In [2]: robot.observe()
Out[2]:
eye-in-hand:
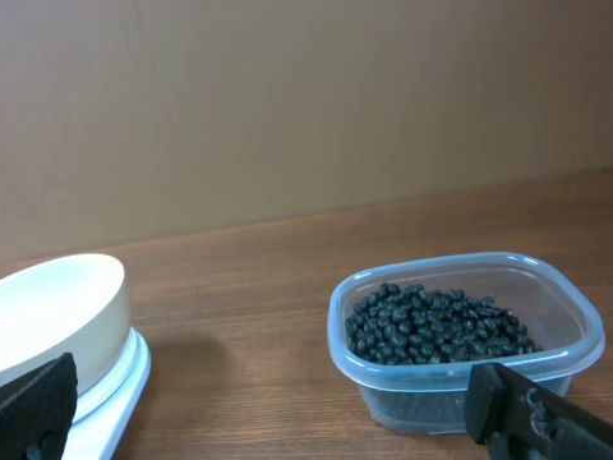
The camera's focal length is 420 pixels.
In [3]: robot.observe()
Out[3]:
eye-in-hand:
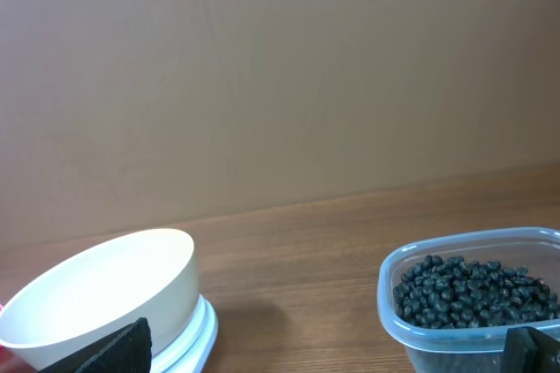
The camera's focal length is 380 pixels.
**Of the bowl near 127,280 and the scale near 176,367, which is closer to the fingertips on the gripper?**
The scale.

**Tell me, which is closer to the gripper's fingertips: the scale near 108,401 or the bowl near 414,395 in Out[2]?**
The bowl.

